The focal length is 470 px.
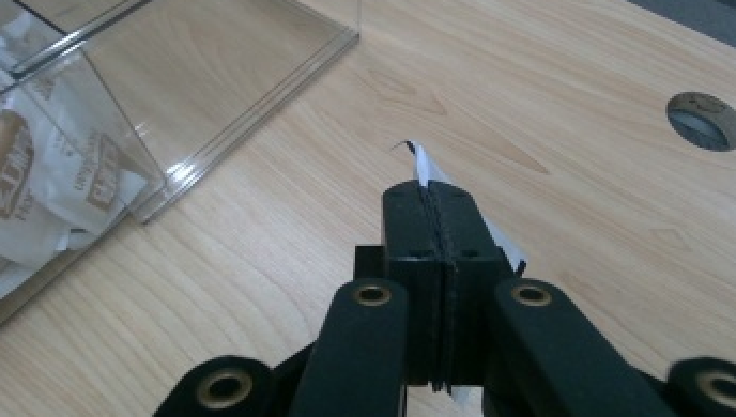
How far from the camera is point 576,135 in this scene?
282 mm

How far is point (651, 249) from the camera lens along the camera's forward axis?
0.804 feet

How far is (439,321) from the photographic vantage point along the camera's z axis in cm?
8.4

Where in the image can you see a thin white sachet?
(418, 161)

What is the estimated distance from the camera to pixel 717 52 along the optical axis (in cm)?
32.0

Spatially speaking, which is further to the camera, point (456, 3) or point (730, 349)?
point (456, 3)

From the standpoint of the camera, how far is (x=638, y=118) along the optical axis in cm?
28.9

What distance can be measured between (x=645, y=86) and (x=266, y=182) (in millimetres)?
256

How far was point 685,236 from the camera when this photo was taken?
0.249 metres

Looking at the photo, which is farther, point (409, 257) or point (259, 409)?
point (409, 257)

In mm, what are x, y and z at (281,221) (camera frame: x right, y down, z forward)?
(-46, 7, 252)

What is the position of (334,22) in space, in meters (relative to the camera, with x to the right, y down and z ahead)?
(-0.023, -0.132, 0.325)

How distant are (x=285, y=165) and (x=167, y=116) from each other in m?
0.084

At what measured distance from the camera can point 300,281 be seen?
236 millimetres

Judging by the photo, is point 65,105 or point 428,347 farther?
point 65,105

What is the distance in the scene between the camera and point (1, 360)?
0.713 ft

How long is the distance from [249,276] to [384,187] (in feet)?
0.286
